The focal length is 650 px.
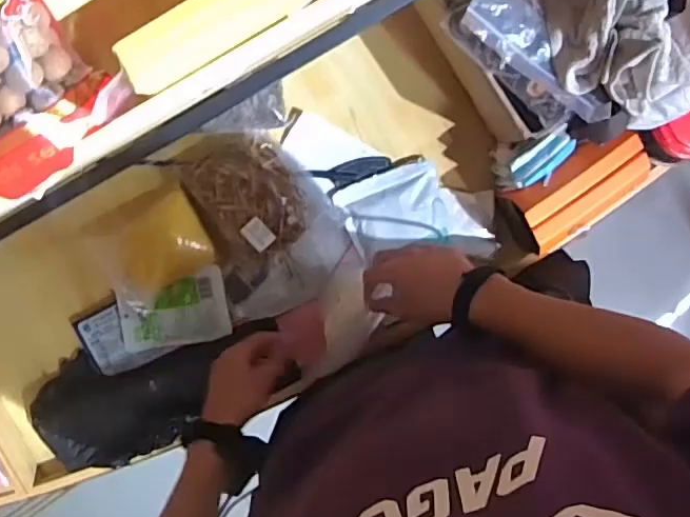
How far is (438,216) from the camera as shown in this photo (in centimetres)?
89.5

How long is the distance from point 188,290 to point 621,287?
48.00 inches

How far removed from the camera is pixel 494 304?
0.60 m

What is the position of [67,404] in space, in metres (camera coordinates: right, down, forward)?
(-0.400, 0.232, 0.897)

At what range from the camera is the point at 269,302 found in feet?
3.04

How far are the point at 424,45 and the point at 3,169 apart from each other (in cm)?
61.3

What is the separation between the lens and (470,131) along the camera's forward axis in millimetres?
904

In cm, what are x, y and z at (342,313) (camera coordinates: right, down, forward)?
(-0.1, 6.6, 78.3)

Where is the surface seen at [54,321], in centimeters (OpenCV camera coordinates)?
(-44.0, 10.8, 92.9)

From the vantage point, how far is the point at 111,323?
91.8 centimetres

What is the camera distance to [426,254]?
26.79 inches

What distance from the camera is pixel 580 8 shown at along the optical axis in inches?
26.19

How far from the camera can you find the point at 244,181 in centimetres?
85.6

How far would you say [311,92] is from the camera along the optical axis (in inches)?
34.96
